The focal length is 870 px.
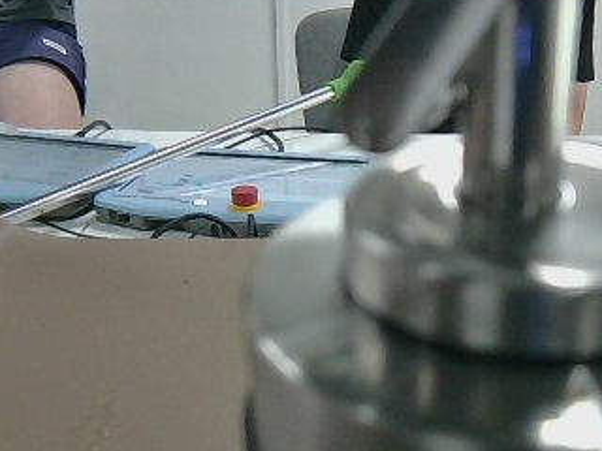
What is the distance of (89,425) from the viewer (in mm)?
443

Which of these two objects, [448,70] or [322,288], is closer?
[448,70]

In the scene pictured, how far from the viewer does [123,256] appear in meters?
0.644

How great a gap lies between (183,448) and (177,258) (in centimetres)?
23.4

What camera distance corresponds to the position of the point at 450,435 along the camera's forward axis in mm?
176

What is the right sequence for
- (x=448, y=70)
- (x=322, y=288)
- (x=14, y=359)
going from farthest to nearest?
(x=14, y=359) > (x=322, y=288) > (x=448, y=70)

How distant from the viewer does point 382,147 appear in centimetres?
18.0

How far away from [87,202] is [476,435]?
857 millimetres

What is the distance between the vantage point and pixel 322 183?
101.9 cm

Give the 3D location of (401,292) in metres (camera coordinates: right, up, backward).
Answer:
(0.023, -0.015, -0.195)

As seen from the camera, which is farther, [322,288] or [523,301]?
[322,288]

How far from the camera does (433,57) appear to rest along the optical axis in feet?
0.565

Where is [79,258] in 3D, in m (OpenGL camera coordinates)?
(-0.155, -0.024, -0.641)

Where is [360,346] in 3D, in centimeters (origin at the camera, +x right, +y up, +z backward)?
(1.4, -2.8, -19.9)

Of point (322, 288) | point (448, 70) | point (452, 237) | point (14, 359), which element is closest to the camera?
point (448, 70)

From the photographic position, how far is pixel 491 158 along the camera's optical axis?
0.196m

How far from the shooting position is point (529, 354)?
0.186 meters

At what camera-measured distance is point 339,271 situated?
21.9 cm

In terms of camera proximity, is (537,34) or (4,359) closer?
(537,34)

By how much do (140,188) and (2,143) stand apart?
0.925 feet

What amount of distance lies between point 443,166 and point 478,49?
0.045 metres

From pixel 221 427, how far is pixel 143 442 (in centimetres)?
3.7

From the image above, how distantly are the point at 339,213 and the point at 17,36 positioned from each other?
1439 millimetres
